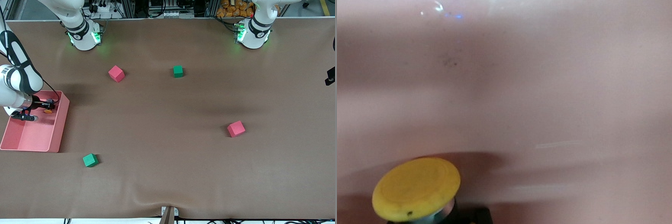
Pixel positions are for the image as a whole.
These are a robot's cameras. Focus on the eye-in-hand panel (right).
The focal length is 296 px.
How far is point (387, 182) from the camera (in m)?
0.134
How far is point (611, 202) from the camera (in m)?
0.150
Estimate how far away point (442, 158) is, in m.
0.146
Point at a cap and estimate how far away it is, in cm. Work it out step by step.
Pixel: (417, 189)
Opposite edges: (372, 203), (459, 174)
Size in the image = √((459 − 372)² + (203 − 174)²) = 92 px
Actual size ≈ 3.9 cm
Depth = focal length × actual size ÷ size in the image = 296 × 3.9 ÷ 92 = 12.5 cm
